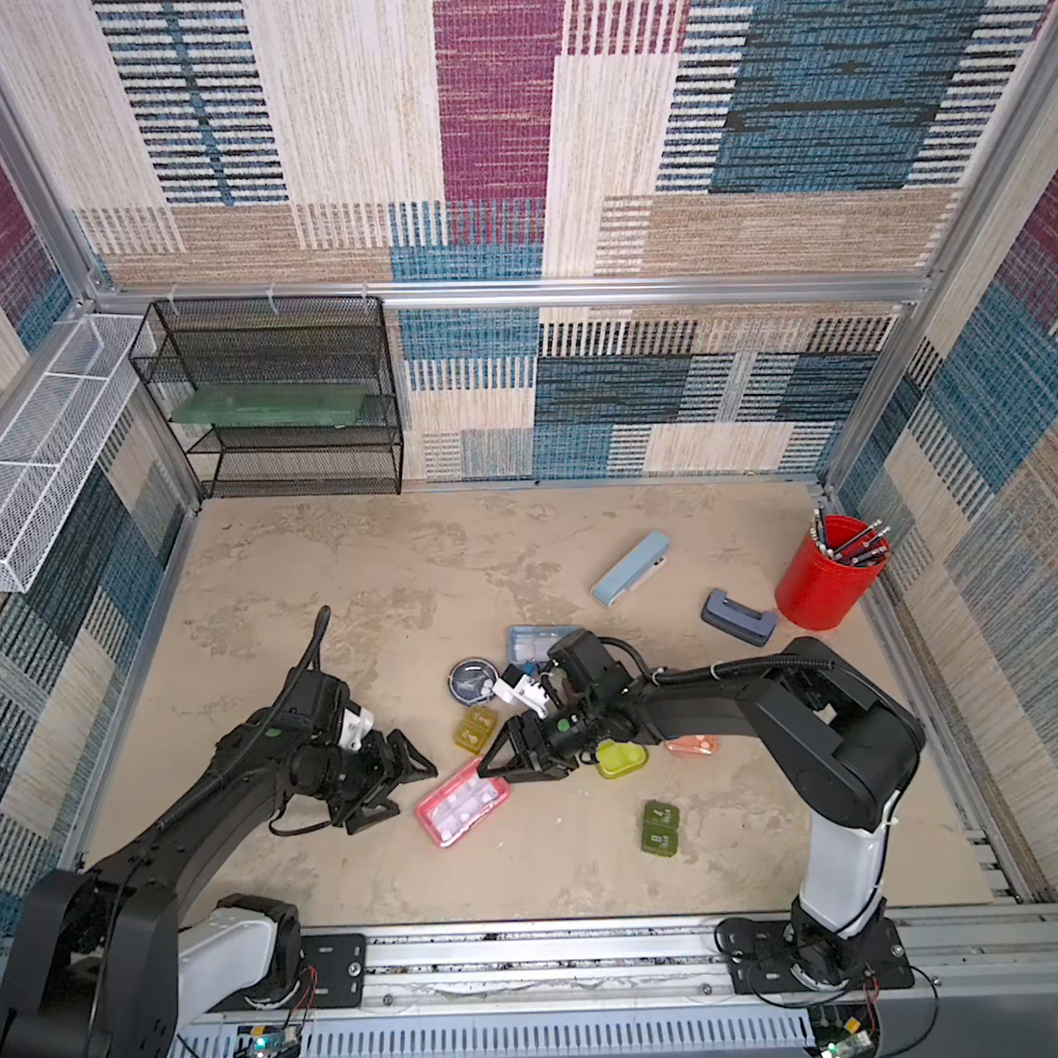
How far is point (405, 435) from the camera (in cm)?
117.4
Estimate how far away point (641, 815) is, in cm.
85.1
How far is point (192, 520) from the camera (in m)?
1.262
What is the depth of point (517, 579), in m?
1.101
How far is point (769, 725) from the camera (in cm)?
52.1
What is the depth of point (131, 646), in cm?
107.0
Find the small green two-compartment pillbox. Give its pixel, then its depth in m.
(659, 836), 0.817 m
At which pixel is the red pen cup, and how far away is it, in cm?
(840, 563), 91.6 cm
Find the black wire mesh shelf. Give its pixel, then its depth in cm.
(270, 402), 99.2 cm
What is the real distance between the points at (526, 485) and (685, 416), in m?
0.309
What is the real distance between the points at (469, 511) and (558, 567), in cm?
20.0
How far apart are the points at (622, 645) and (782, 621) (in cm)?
35.6
